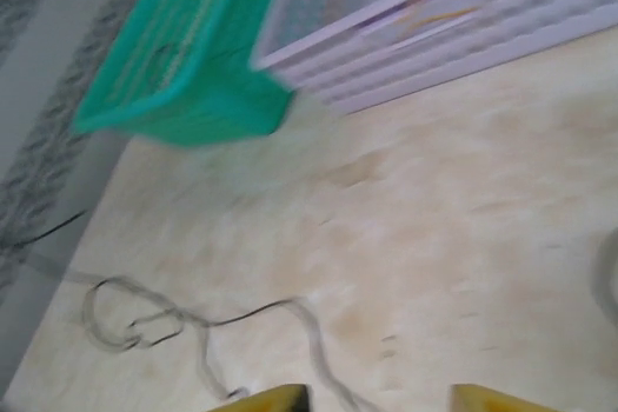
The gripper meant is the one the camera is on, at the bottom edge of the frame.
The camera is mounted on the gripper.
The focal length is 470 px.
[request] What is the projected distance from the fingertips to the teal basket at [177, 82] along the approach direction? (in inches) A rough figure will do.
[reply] 11 inches or so.
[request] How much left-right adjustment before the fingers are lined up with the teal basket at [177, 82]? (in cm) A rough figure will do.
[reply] My estimate is 14 centimeters left.
